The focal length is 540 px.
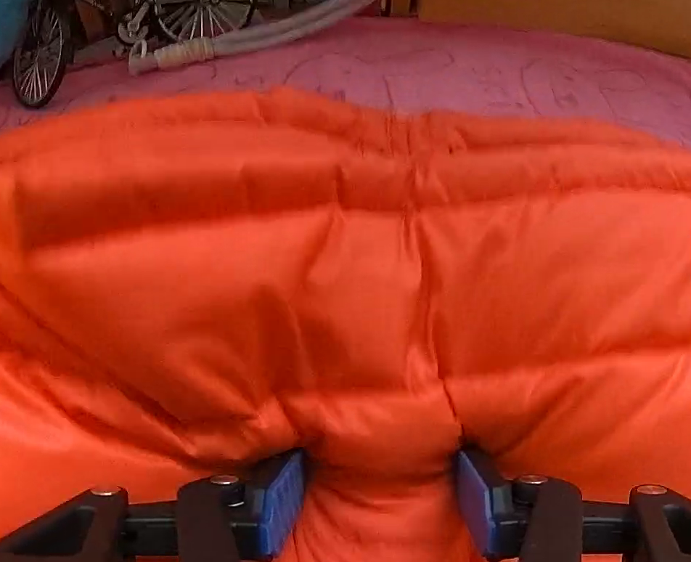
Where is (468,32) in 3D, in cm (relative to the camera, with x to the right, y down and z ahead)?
(7.1, -15.2, 29.8)

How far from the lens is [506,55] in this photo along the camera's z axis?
29.1cm

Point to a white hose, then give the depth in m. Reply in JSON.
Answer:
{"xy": [277, 30], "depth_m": 0.286}

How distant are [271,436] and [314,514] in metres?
0.029

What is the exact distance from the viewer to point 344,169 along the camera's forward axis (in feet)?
0.463

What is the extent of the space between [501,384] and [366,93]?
7.67 inches

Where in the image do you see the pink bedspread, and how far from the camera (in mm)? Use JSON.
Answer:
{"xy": [531, 66], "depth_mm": 288}

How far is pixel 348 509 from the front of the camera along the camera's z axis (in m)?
0.136

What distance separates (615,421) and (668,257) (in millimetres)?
47

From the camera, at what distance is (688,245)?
12.6cm

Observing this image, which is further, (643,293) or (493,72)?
(493,72)

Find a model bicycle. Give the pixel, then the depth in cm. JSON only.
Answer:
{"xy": [132, 8], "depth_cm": 27.1}

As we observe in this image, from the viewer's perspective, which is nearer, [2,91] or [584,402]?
[584,402]

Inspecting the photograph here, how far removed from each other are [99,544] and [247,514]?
0.036 metres

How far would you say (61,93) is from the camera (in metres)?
0.276

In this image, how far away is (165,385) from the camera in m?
0.117

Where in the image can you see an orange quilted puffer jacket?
[386, 306]

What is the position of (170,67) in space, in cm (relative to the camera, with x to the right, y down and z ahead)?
(-10.0, -12.2, 28.2)

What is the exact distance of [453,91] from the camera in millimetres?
275

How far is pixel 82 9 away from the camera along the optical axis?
0.912 feet
